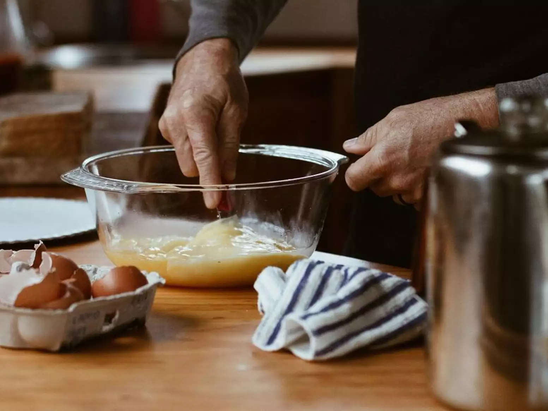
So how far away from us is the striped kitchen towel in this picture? The camera is 1.1 m from the striped kitchen towel.
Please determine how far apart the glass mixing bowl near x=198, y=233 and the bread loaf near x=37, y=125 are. Around 0.7 m, point to point.
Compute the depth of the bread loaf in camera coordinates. I'd estimate 2.1 m.
